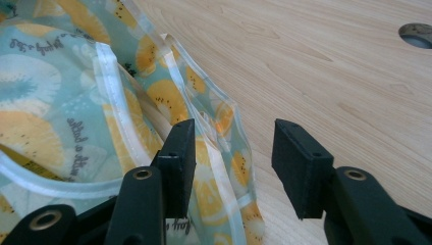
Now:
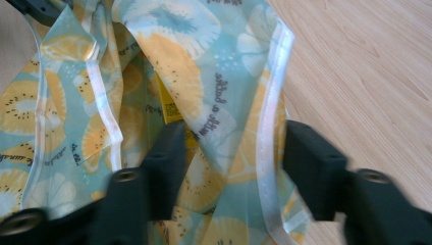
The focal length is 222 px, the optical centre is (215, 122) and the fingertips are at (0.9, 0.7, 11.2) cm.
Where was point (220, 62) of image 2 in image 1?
[69, 108]
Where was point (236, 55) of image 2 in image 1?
[84, 95]
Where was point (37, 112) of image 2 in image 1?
out of view
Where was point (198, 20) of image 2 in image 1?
[36, 78]
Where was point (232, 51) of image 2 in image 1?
[79, 93]
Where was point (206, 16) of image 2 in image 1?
[44, 70]
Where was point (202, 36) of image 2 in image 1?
[43, 92]
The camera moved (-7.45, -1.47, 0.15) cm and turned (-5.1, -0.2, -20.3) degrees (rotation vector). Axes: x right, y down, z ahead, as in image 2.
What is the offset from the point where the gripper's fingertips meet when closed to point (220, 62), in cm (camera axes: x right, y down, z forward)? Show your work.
Same point in image 1: (69, 108)
Lens distortion: small
Without the rotation = (69, 108) rotated by (5.1, 0.2, 20.3) degrees = (85, 38)
Shift in x = 85 - 220 = -135 px
Pixels from centre = 85 - 215 = -130 px
Depth = (focal length * move right - pixels from centre * move ahead) / shift = (222 * (-7.45) - (-130) * 0.15) / (-135) = (-1653.9 - (-19.5)) / (-135) = -1634.4 / (-135) = 12.1 cm
Right of the camera = (x - centre x) * depth / focal length = (220 - 215) * 12.1 / 222 = 0.3 cm
Down from the camera = (y - centre y) * depth / focal length = (62 - 122) * 12.1 / 222 = -3.3 cm
From the fingertips = (right, down, depth) - fingertips = (0.3, -3.3, 12.1) - (0.9, 0.7, 11.2) = (-0.6, -4.0, 0.9) cm
Between the fingers? no
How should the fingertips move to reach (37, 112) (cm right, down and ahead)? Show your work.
Same point in image 1: out of view, so can't triangulate
Estimated depth ~ 15.5 cm
Right of the camera ~ -12.6 cm
Down from the camera ~ -0.7 cm
From the fingertips = (right, down, depth) - fingertips = (-12.6, -0.7, 15.5) - (0.9, 0.7, 11.2) = (-13.5, -1.4, 4.3) cm
Between the fingers? no
